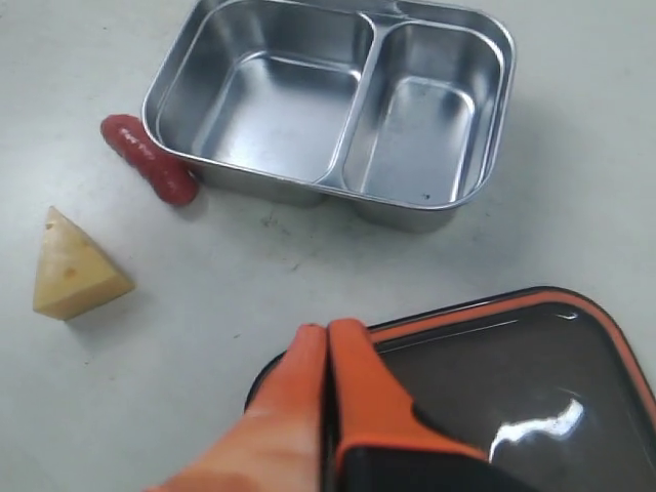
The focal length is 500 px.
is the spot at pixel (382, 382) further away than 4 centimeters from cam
yes
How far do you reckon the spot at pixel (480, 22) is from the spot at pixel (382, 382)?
30.7 centimeters
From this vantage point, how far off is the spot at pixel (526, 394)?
28.6 centimeters
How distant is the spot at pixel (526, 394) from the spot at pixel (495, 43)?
21.9 centimeters
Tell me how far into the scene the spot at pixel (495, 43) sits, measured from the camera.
33.3 centimeters
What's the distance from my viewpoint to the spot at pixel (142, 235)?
35.3 centimeters
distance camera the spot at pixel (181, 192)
34.8 centimeters
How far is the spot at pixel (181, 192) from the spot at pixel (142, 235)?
4.1 centimeters
